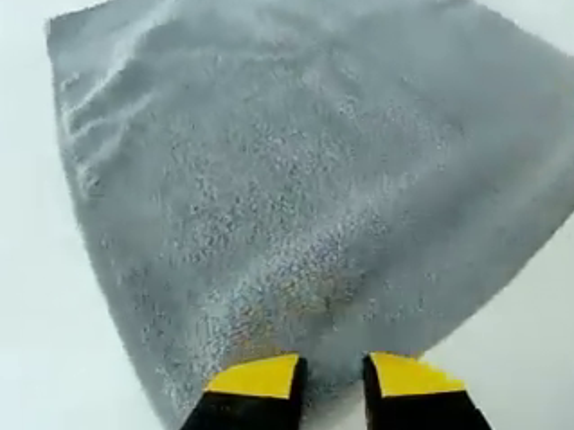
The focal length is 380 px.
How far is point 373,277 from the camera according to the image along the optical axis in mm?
145

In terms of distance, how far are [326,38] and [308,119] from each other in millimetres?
84

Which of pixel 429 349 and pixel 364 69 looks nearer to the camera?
pixel 429 349

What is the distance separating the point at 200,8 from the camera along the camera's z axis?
27.1 cm

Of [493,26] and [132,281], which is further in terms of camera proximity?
[493,26]

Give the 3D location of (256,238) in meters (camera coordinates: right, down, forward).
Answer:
(-0.013, 0.010, 0.156)

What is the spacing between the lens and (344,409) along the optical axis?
121 millimetres

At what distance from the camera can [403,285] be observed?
0.143 metres

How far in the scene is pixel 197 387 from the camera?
0.123m

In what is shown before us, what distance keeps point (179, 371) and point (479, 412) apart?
9.9 centimetres

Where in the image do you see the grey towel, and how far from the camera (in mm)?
(315, 144), 183 mm

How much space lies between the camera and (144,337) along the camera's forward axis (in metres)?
0.132

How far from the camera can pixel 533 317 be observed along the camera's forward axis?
0.431ft

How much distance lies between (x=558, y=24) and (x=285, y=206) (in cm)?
34.4

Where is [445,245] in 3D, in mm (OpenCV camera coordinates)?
(66, 14, 151)

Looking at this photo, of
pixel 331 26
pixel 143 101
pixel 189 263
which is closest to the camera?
pixel 189 263

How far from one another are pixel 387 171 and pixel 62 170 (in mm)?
172

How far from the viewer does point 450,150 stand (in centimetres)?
17.9
